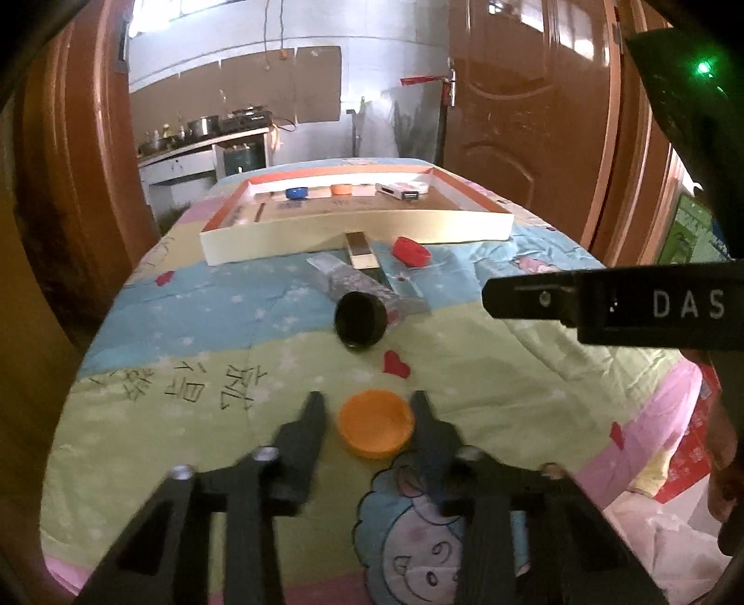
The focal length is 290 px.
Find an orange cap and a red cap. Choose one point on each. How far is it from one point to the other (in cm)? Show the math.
Orange cap: at (375, 424), depth: about 11.0 cm
Red cap: at (409, 252), depth: about 21.4 cm
Difference in the image plane: about 10.1 cm
Depth difference = 21.4 - 11.0 = 10.4 cm
Straight-line distance = sqrt(difference in the image plane^2 + depth difference^2) = sqrt(10.1^2 + 10.4^2) = 14.5 cm
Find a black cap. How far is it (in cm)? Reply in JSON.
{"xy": [361, 320], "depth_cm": 15.1}
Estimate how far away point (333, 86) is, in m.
1.558
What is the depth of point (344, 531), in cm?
8.6
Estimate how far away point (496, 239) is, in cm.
26.2
